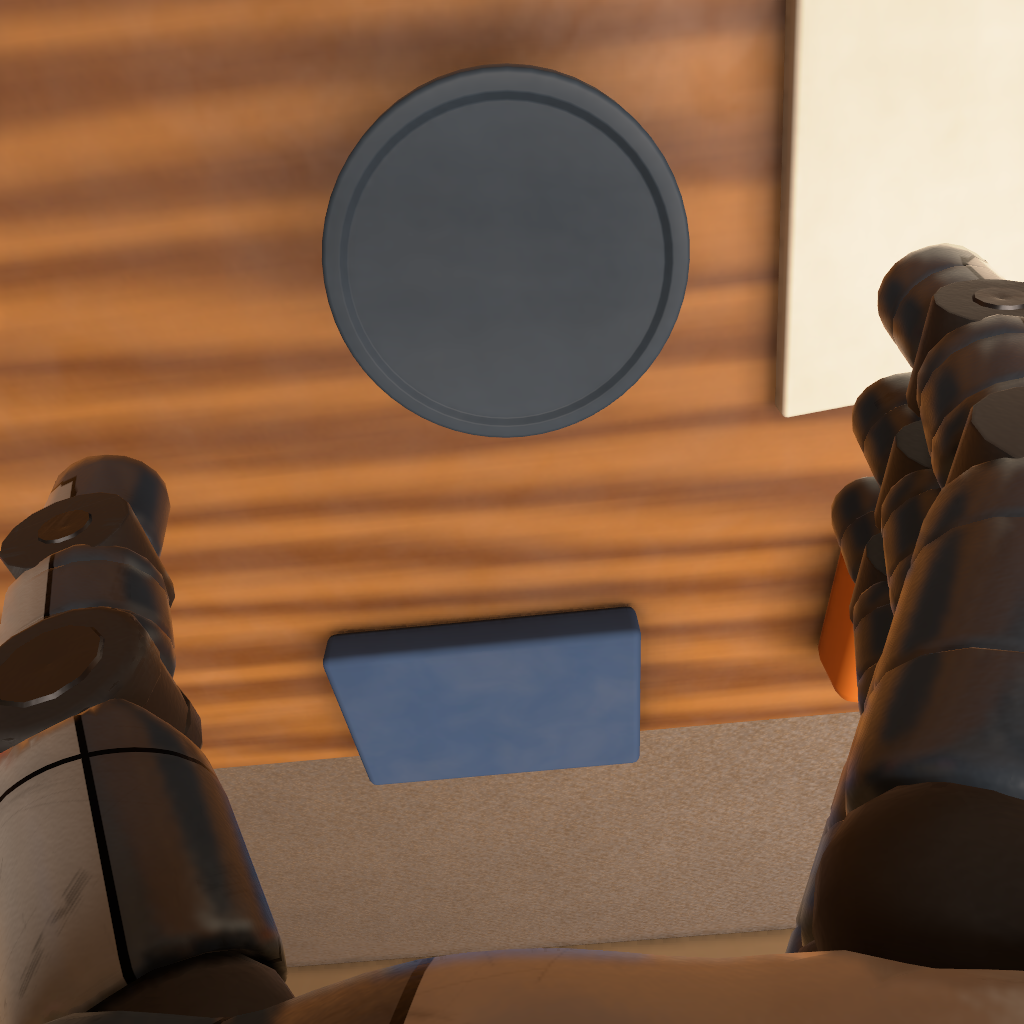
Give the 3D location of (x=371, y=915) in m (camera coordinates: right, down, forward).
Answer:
(-0.469, 1.348, 2.345)

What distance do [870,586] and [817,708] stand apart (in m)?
0.450

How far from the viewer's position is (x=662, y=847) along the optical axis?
212.6 centimetres

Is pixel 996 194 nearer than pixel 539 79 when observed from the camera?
No

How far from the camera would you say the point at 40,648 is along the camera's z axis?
0.291 ft

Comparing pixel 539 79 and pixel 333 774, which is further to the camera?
pixel 333 774

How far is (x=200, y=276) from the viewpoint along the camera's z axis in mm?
315

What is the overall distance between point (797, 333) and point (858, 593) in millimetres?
229

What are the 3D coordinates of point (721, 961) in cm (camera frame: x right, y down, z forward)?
(1.2, 2.5, 4.0)

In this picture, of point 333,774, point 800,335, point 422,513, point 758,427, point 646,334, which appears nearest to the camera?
point 646,334

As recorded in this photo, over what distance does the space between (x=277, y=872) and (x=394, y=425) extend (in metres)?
2.221

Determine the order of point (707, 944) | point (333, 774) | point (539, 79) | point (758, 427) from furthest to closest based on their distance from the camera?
point (707, 944), point (333, 774), point (758, 427), point (539, 79)

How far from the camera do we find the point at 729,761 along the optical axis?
1859mm

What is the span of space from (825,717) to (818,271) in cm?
170.3

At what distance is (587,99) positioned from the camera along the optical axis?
0.568 feet

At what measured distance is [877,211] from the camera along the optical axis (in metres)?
0.293

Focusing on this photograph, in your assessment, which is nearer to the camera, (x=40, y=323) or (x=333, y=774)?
(x=40, y=323)

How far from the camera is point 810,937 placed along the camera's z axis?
0.064m

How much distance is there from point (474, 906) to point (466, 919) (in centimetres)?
10.0

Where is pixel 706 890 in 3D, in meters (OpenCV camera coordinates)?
(0.639, 1.244, 2.307)

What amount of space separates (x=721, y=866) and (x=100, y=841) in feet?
8.208

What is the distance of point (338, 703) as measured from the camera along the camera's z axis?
0.461 m

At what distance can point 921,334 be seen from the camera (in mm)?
103
